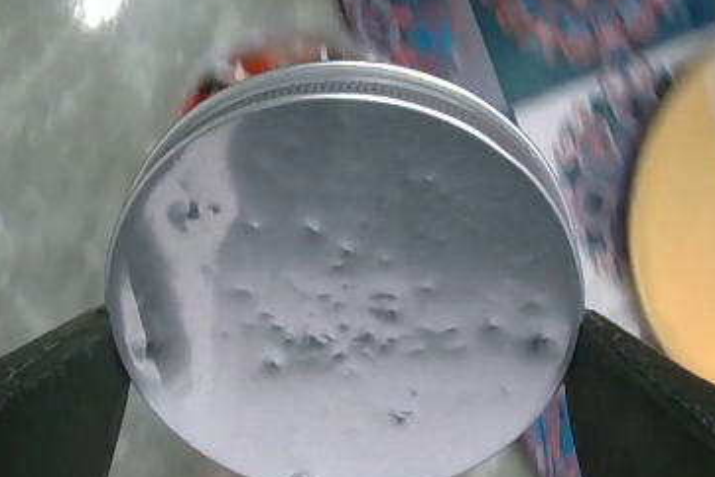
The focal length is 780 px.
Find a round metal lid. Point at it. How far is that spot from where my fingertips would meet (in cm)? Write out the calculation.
Where the fingertips would meet: pixel (344, 328), depth ≈ 14.9 cm
Round metal lid: pixel (345, 290), depth ≈ 13.2 cm
Ahead = object depth - fingertip depth = 13.2 - 14.9 = -1.7 cm
Right of the fingertips ≈ 0.1 cm
Down from the fingertips ≈ -0.9 cm
Total distance = √(ahead² + right² + down²) = √((-1.7)² + 0.1² + (-0.9)²) = 1.9 cm
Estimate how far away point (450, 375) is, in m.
0.139
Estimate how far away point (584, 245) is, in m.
0.375
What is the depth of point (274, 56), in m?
0.341
